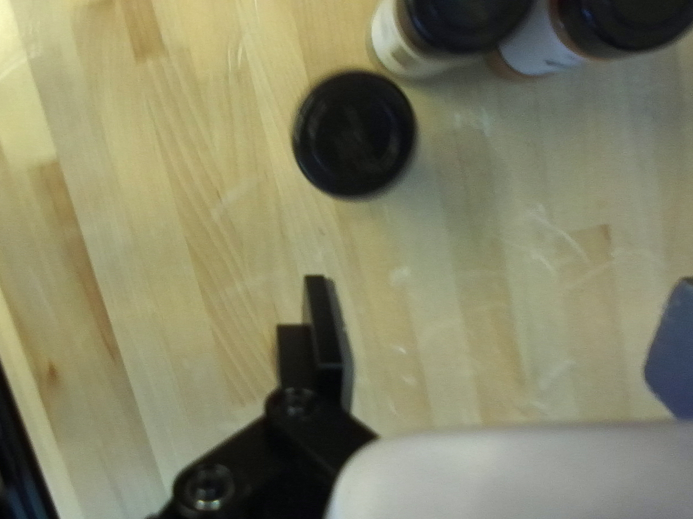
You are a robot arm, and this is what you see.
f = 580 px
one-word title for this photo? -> Jars
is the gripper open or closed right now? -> Can't tell, only one finger is clearly visible
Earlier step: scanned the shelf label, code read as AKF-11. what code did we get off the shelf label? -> AKF-11
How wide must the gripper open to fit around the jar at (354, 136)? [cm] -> 4.4 cm.
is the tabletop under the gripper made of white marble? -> No, the tabletop is light wood.
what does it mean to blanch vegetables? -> Boil briefly, then chill in ice water
